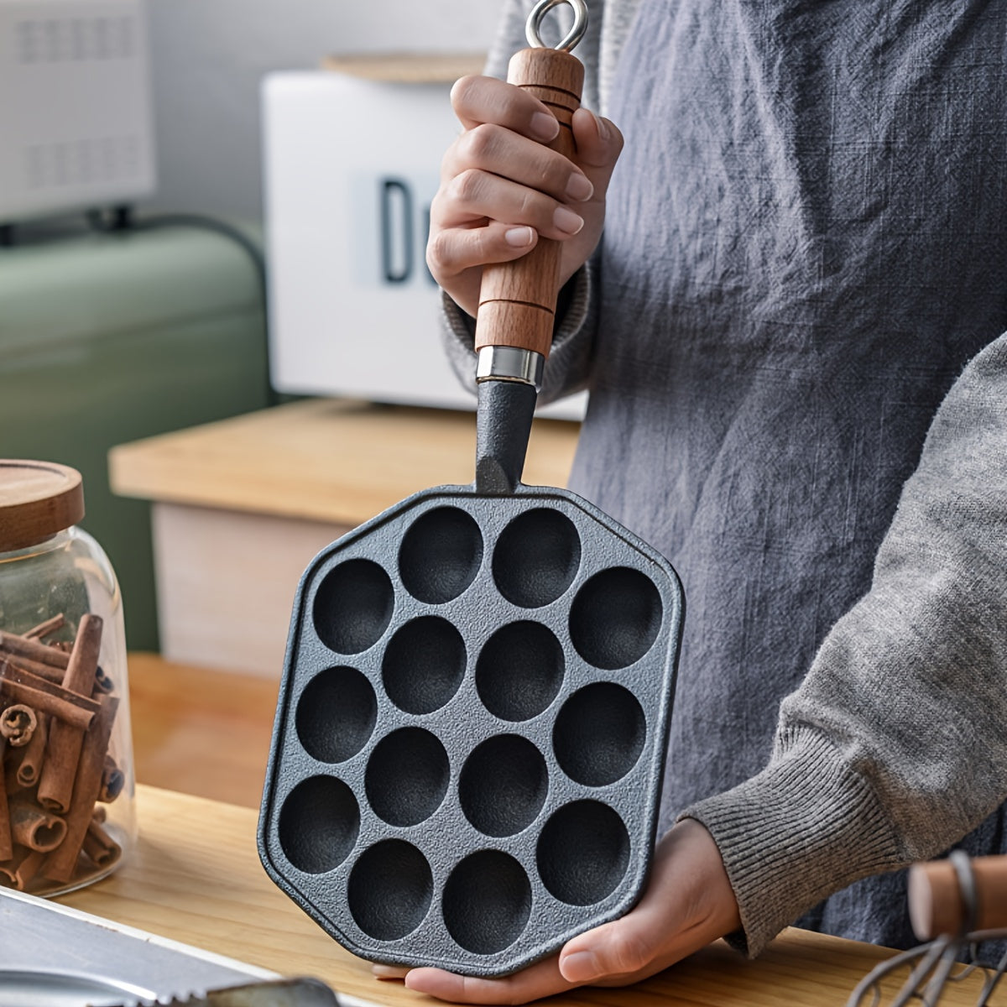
Prompt: How far away from the viewer does the wooden pan handle at <539, 268> sit?
A: 0.550 meters
B: 0.943 meters
C: 0.321 meters
D: 1.615 meters
Response: B

Prompt: How far away from the viewer does the point at <799, 341> sit?
A: 1.802 meters
B: 1.090 meters
Response: B

Prompt: From this vantage point, how far off is the point at <953, 464>?
A: 0.145 meters
B: 0.510 meters
C: 0.957 meters
D: 0.272 meters
Response: C

Prompt: farther from camera: the point at <740, 178> than the point at <47, 505>?
A: No
B: Yes
Response: B

Prompt: In the actual world, the point at <953, 464> is how far from the wooden pan handle at <539, 268>?
A: 0.095 meters
B: 0.209 meters
C: 0.043 meters
D: 0.459 meters
Response: B

